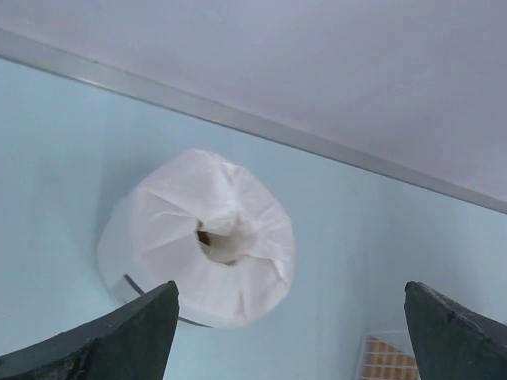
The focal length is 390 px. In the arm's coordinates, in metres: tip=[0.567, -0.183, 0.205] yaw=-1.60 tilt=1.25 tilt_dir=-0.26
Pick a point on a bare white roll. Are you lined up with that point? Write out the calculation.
Bare white roll: pixel (232, 279)
Spot straight below the gripper: (203, 313)
Error right in the image: about 0.014 m
Error up in the image: about 0.019 m
Image right, in the arm's axes = (cos(yaw), sin(yaw)) = (cos(-1.60), sin(-1.60)) = (-0.029, -1.000)
Image up, in the arm's axes = (-sin(yaw), cos(yaw)) = (1.000, -0.029)
Move = error right * image right + error up * image up = 0.014 * (-0.029, -1.000) + 0.019 * (1.000, -0.029) = (0.019, -0.015) m
New position = tip + move = (0.567, -0.183) + (0.019, -0.015) = (0.586, -0.198) m
Distance to move = sqrt(0.019^2 + (-0.015)^2) = 0.024 m
Lined up (within 0.02 m)? 0.024 >= 0.02, so no
